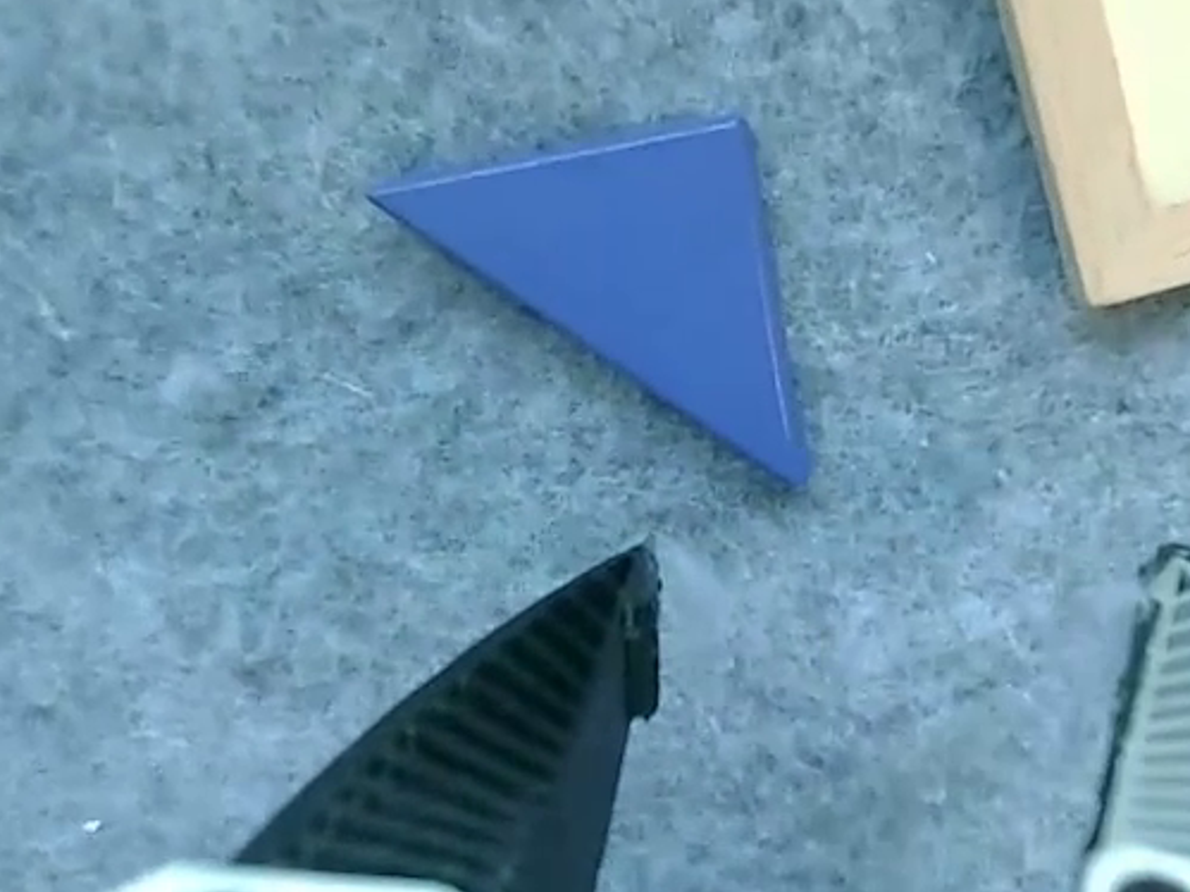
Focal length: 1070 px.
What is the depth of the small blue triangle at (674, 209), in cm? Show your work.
Physical size ≈ 3.2 cm
Opposite edges: (585, 342), (737, 117)
Apparent size = sqrt((737 - 585)^2 + (342 - 117)^2) = 272 px
Depth = focal length * physical size / apparent size = 1070 * 3.2 / 272 = 12.6 cm
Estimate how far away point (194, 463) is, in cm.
14.6
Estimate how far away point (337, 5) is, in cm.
13.0
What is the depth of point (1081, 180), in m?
0.12
